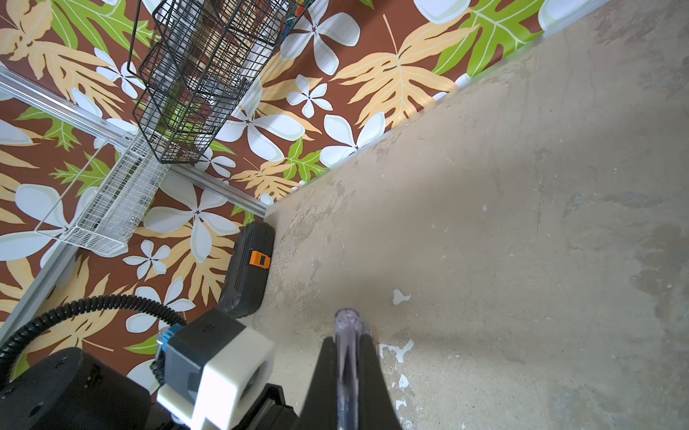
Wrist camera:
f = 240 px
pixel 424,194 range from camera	16 inches
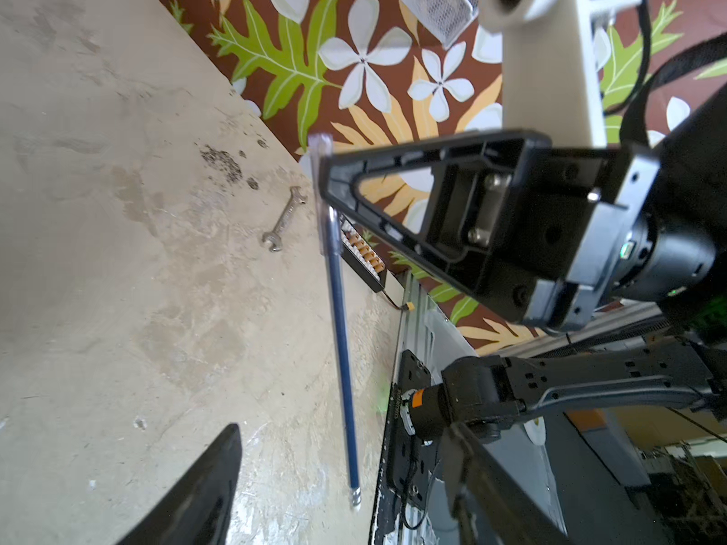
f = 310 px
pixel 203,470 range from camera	3 inches
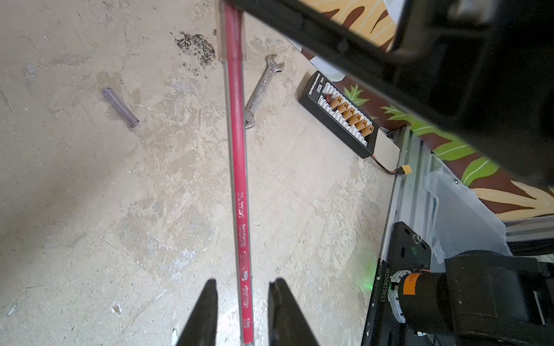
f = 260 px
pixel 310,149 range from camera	15 inches
